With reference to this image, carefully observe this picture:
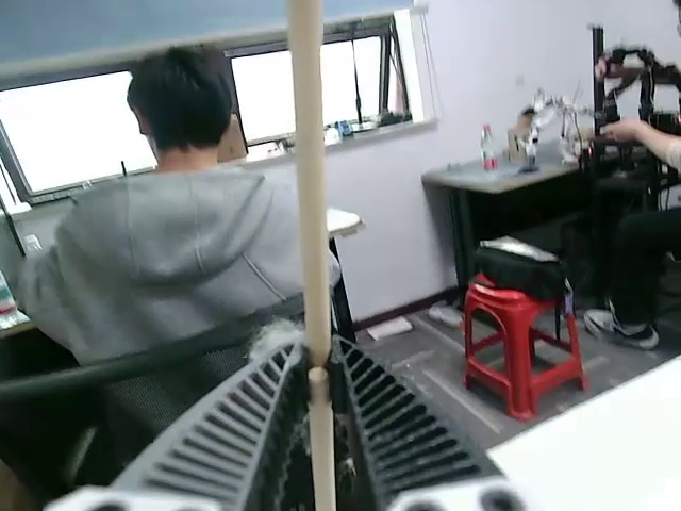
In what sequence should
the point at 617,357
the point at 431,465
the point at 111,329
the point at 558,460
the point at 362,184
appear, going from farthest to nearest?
1. the point at 362,184
2. the point at 617,357
3. the point at 111,329
4. the point at 558,460
5. the point at 431,465

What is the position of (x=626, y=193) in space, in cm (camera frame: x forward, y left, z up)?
(168.3, -102.5, 19.7)

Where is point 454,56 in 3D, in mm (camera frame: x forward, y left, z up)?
(2108, -541, 838)

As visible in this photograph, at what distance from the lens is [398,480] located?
0.273 feet

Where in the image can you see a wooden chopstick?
[306,159]

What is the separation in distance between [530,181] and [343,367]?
5.719 ft

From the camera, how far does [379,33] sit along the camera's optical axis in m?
2.066

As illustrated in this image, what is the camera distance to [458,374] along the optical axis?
5.489 ft

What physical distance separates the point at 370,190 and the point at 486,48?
2.677ft

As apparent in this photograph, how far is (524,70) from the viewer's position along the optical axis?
2224 millimetres

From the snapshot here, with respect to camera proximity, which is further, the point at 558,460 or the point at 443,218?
the point at 443,218

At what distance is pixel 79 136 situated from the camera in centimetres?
183.3

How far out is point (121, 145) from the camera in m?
1.879

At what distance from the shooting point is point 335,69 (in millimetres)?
2063

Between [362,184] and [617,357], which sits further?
[362,184]

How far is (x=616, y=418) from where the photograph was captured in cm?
48.0

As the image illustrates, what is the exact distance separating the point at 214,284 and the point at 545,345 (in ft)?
4.454

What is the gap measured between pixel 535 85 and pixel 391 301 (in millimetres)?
1208
